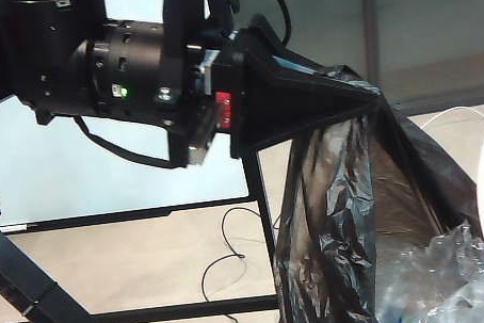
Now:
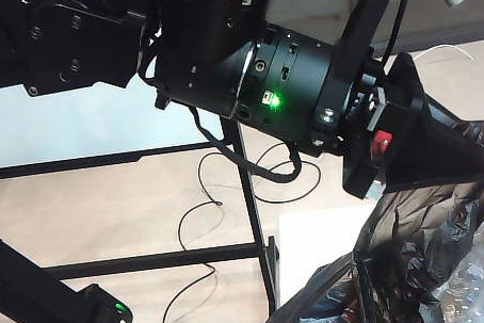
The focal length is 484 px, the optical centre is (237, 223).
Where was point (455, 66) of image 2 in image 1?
[472, 126]
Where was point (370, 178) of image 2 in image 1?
moved
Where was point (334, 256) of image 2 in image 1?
hidden
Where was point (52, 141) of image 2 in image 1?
[90, 196]
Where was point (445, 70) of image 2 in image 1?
[462, 131]
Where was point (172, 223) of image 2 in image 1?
[196, 275]
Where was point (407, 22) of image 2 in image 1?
[422, 85]
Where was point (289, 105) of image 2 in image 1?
moved
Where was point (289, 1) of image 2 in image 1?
hidden
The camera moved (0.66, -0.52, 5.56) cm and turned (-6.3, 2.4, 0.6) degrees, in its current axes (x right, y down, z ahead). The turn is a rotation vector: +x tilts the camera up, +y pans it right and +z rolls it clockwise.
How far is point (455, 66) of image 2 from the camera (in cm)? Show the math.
Same point in image 1: (472, 126)
Lens distortion: small
With the camera's turn undone = (472, 126) rotated by (6.3, -2.4, -0.6) degrees = (452, 69)
Parallax in x = 452 - 455 = -3 px, too small to triangulate
Depth ~ 233.5 cm
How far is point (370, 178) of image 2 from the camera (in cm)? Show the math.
Same point in image 1: it moved, so can't triangulate
Depth ~ 26.1 cm
